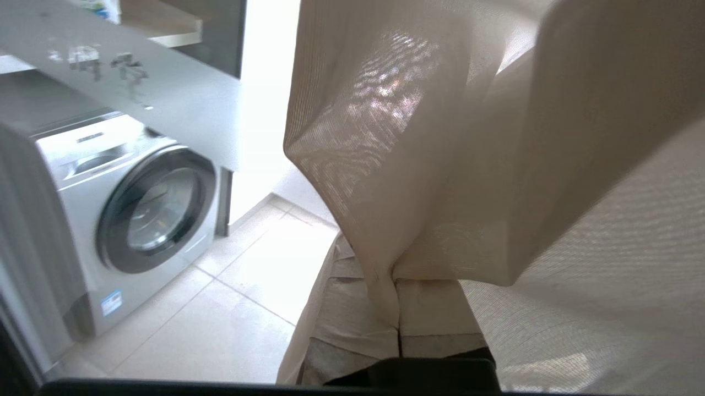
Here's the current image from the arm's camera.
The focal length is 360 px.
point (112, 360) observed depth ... 47 in
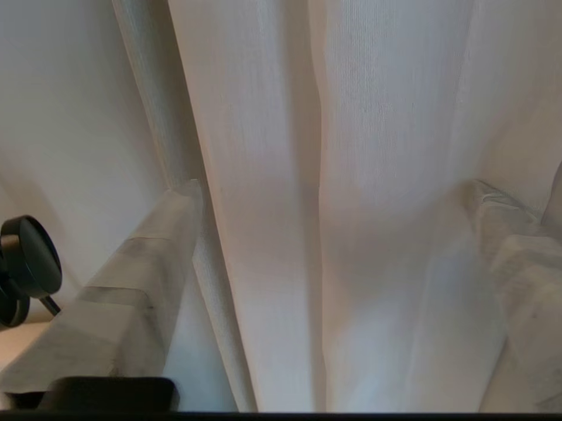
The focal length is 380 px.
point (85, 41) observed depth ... 21 in
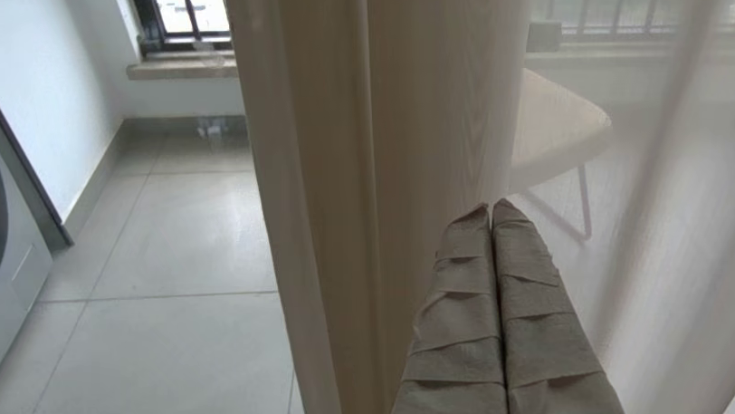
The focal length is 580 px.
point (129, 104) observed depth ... 88 in
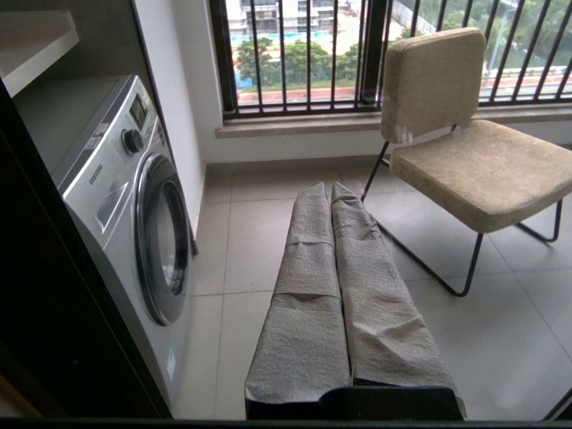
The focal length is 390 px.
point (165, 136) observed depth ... 52 in
